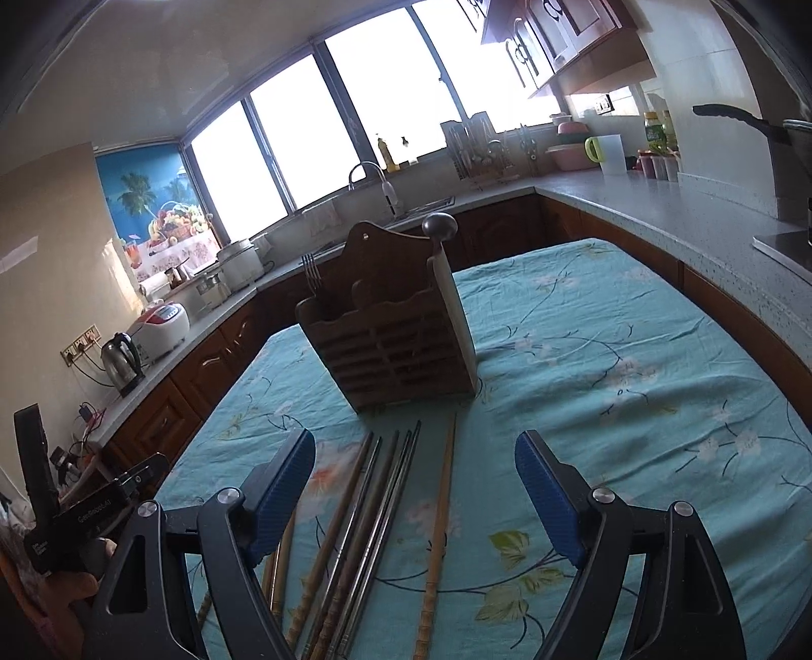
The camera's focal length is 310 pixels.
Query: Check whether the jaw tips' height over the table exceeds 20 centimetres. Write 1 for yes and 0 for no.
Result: 0.
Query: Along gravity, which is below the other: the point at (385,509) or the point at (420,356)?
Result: The point at (385,509).
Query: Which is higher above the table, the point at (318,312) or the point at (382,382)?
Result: The point at (318,312).
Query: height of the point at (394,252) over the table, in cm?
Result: 14.1 centimetres.
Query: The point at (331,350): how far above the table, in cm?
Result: 8.2 centimetres.
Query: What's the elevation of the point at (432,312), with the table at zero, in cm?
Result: 9.4 centimetres.
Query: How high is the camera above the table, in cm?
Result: 19.9 centimetres.
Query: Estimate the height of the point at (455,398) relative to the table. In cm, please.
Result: 0.0 centimetres.
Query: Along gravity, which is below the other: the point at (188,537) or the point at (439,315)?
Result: The point at (439,315).
